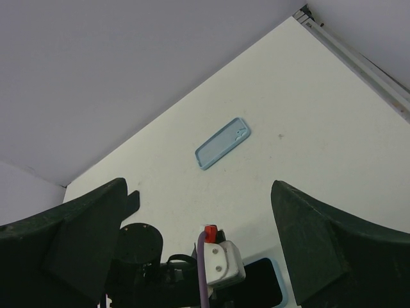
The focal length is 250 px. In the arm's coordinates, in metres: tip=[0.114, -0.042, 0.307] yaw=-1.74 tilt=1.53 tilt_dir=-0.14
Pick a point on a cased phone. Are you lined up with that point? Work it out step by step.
Cased phone: pixel (266, 282)
Spot straight below the gripper: (337, 275)
Error right in the image ≈ -0.105 m
Error up in the image ≈ 0.002 m
Image right, in the arm's axes = (cos(yaw), sin(yaw)) = (cos(-1.74), sin(-1.74)) = (-0.168, -0.986)
Image up, in the arm's axes = (-sin(yaw), cos(yaw)) = (0.986, -0.168)
Move = error right × image right + error up × image up = -0.105 × (-0.168, -0.986) + 0.002 × (0.986, -0.168) = (0.020, 0.103) m
Goal = tip + move = (0.114, -0.042) + (0.020, 0.103) = (0.134, 0.061) m
Distance to move = √(0.020² + 0.103²) = 0.105 m
Lined up (within 0.02 m)? 0.105 ≥ 0.02, so no
